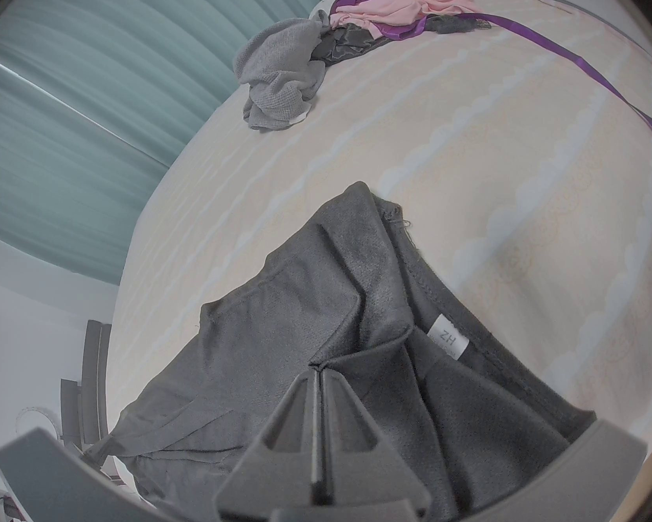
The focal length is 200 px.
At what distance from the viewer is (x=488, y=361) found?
2.92 inches

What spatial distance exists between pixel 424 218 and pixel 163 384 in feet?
1.086

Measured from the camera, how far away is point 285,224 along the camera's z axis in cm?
17.7

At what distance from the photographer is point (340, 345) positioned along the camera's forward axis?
10.0 centimetres

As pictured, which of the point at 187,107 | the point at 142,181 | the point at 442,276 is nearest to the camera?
the point at 442,276

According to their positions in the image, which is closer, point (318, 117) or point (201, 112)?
point (318, 117)

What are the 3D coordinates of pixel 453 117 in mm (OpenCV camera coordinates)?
(103, -115, 128)

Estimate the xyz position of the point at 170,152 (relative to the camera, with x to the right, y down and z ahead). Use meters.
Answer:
(-1.073, -0.777, 1.097)

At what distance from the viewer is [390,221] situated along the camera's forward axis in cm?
12.3

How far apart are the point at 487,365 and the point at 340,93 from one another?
0.308 m

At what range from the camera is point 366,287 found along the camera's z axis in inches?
4.28

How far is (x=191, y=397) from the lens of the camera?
0.508 ft

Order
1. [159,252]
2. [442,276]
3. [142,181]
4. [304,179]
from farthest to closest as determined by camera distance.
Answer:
[142,181], [159,252], [304,179], [442,276]

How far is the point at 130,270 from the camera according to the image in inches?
22.80

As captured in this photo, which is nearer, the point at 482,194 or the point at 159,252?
the point at 482,194

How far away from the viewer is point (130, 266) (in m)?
0.617

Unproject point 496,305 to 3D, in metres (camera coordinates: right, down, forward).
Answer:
(0.085, 0.021, 0.083)

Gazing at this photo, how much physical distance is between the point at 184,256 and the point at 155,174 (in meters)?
1.499

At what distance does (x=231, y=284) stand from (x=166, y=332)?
0.561ft

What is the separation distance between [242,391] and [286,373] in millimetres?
43

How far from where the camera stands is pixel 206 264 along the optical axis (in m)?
0.230

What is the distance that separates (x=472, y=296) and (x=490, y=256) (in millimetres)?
24
